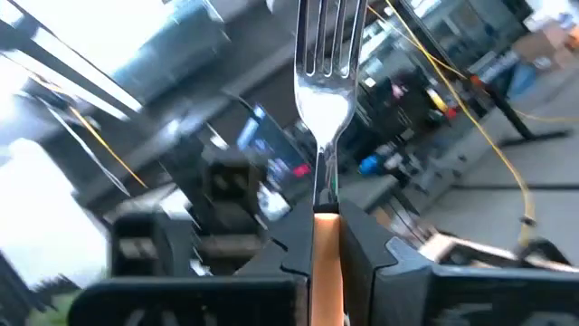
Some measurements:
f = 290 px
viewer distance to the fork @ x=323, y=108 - 0.4 feet
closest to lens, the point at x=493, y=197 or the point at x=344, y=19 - the point at x=344, y=19
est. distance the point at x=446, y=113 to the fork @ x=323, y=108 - 8.6 feet
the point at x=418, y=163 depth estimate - 12.0 feet
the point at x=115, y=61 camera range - 8.9 feet
